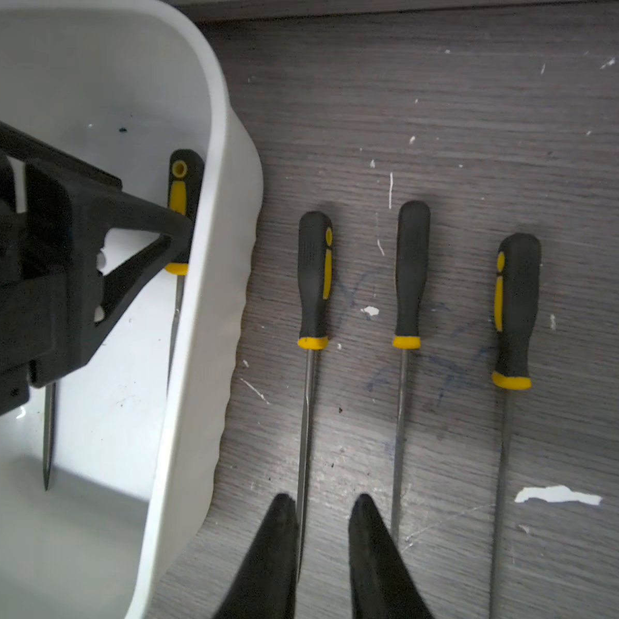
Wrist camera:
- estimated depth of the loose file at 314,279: 16.0 cm.
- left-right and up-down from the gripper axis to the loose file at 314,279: Left: 0.8 cm, up: 2.9 cm.
